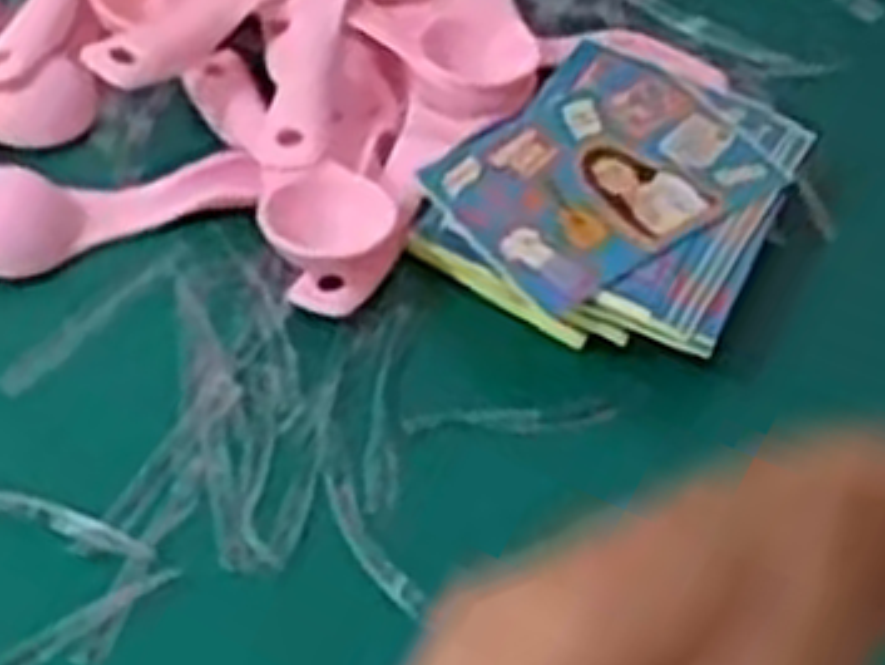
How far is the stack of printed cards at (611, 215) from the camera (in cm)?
51.1
